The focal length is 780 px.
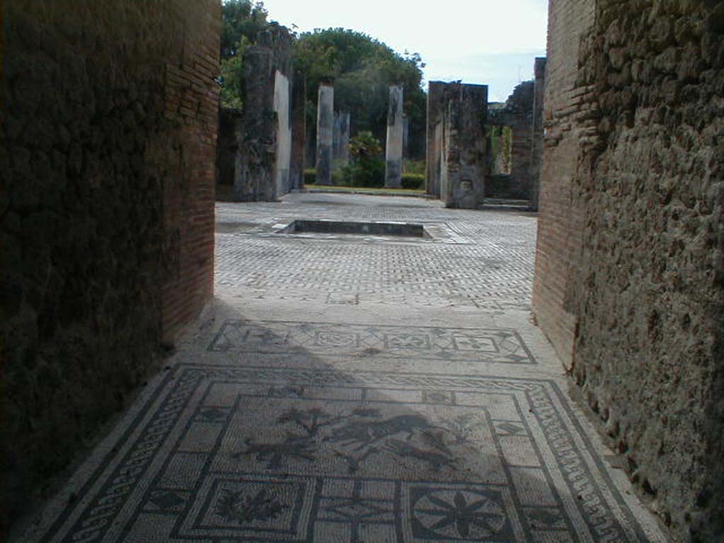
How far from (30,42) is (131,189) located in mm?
1186

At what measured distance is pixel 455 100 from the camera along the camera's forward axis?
19141 mm

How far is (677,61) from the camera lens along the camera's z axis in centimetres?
269

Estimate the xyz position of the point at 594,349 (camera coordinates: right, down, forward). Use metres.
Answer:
(1.10, 0.37, 3.69)

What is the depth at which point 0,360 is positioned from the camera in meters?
2.36

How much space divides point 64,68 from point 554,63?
10.5ft

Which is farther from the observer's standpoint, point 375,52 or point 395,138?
point 375,52

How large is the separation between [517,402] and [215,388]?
1.51m

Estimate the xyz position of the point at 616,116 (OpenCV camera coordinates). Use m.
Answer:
(1.14, -0.70, 3.49)

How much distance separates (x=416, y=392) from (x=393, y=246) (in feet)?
22.1

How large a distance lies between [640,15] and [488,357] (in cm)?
212

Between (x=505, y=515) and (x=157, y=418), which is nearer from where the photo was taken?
(x=505, y=515)

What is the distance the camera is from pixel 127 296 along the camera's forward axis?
354cm

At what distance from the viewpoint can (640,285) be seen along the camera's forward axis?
10.0ft

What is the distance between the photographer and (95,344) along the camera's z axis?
3170 millimetres

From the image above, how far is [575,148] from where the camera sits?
13.9ft

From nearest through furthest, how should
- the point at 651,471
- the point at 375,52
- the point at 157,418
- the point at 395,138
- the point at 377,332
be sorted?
the point at 651,471 < the point at 157,418 < the point at 377,332 < the point at 395,138 < the point at 375,52

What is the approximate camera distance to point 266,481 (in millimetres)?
3008

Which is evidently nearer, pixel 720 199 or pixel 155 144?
pixel 720 199

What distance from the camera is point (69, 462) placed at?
2.95m

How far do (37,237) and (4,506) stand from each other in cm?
86

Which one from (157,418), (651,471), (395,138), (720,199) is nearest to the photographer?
(720,199)

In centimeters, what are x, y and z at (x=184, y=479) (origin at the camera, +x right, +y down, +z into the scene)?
(-68, 80, 300)
